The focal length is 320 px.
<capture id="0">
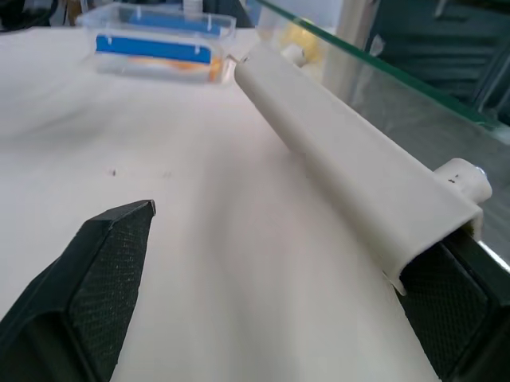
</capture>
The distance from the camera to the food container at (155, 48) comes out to 39.4 centimetres.
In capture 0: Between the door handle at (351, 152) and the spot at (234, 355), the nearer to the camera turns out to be the door handle at (351, 152).
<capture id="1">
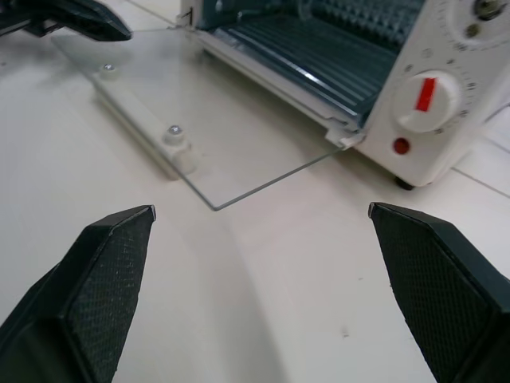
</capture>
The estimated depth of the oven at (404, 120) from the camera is 22.0 centimetres.
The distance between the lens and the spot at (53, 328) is 5.5 centimetres.
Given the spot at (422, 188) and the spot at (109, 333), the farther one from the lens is the spot at (422, 188).
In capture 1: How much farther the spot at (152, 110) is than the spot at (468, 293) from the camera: 21.6 centimetres.
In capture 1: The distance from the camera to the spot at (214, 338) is 14.2 centimetres.
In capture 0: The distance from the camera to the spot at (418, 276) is 7.1 centimetres.
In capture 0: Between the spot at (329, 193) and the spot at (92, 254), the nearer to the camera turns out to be the spot at (92, 254).
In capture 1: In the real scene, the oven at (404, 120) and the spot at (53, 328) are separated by 23.1 centimetres, point to point.
